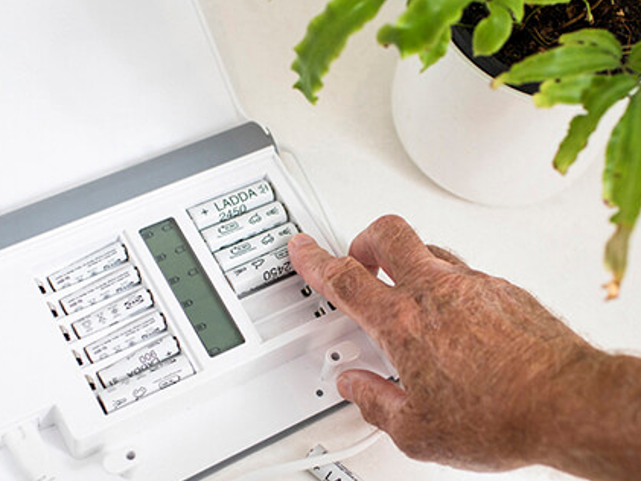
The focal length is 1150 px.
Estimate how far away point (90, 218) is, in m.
0.63
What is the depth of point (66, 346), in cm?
59.7
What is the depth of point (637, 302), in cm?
69.3
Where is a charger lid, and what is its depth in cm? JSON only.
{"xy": [11, 67], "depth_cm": 62.8}
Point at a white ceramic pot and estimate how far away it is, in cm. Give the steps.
Pixel: (481, 133)
Edge pixels: (393, 87), (573, 181)
Span in pixels = sqrt((573 - 393)^2 + (181 - 87)^2) = 203 px
True span: about 11.4 cm
Depth = focal length * true span / span in pixels = 1150 * 11.4 / 203 = 64.6 cm
